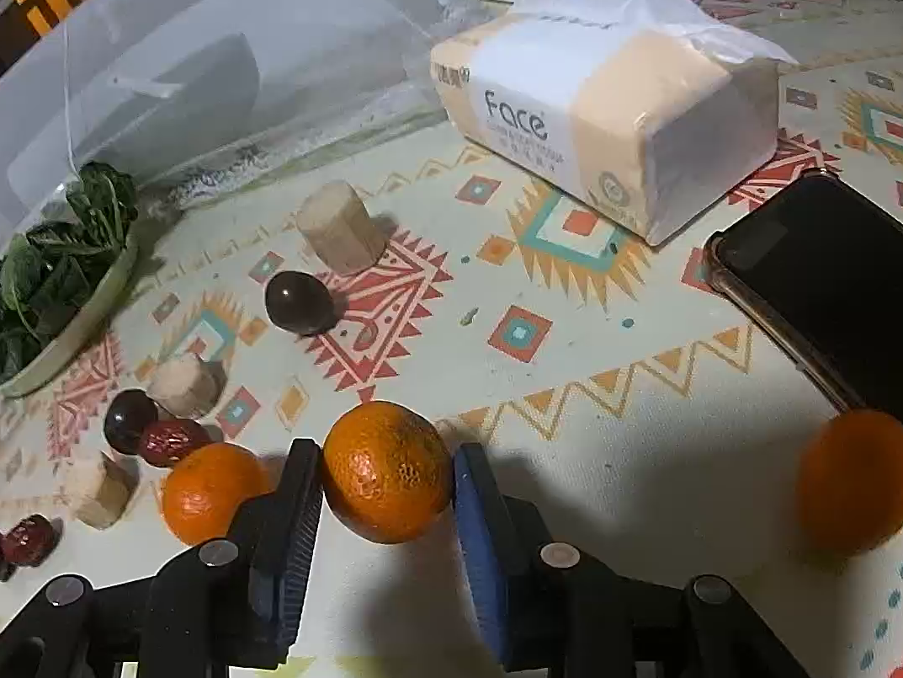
If you swept your eyes down from the top edge of the picture, which of the orange at pixel (387, 463) or the dark round fruit at pixel (298, 304) would you come to first?
Answer: the dark round fruit
Is it correct to say that the orange at pixel (387, 463) sits farther from the camera than the dark round fruit at pixel (298, 304)?
Answer: no
